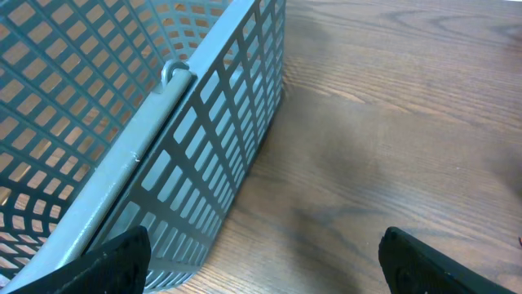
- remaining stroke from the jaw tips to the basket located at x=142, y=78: 0.38 m
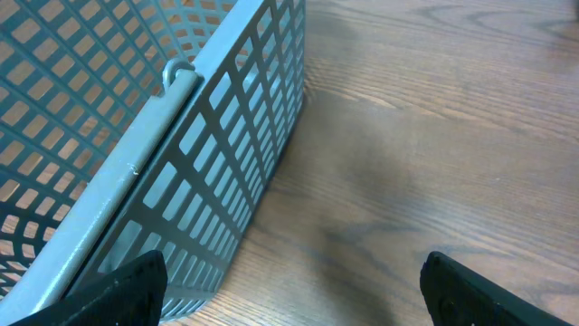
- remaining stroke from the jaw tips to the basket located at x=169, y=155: 0.05 m
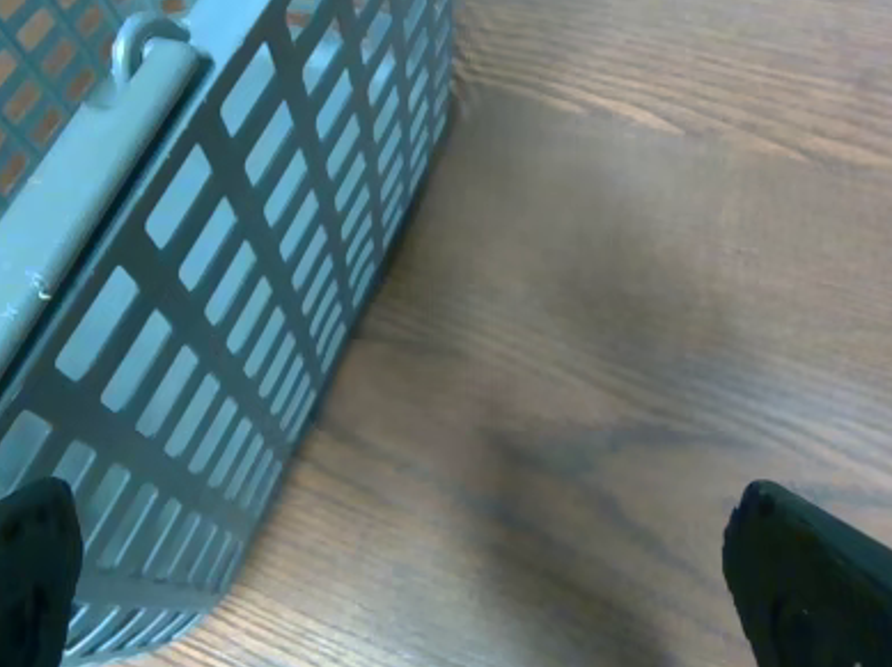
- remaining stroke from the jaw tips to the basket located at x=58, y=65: 0.38 m
